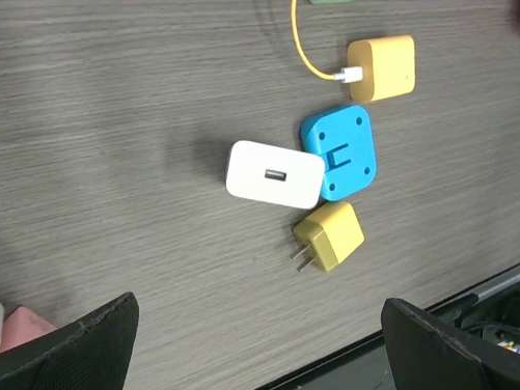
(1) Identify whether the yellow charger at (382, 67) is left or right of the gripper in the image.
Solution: right
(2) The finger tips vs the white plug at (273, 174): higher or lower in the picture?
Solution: lower
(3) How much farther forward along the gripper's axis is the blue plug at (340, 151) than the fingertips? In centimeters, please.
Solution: approx. 17.1 cm
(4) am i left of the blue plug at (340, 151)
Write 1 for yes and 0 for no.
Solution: 1
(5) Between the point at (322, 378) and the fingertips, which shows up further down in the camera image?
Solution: the point at (322, 378)
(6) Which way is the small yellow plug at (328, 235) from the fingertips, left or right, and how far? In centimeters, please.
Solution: right 4.6 cm
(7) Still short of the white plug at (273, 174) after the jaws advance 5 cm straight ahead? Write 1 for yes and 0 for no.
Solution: 1
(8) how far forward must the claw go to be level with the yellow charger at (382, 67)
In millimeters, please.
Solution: approx. 204 mm
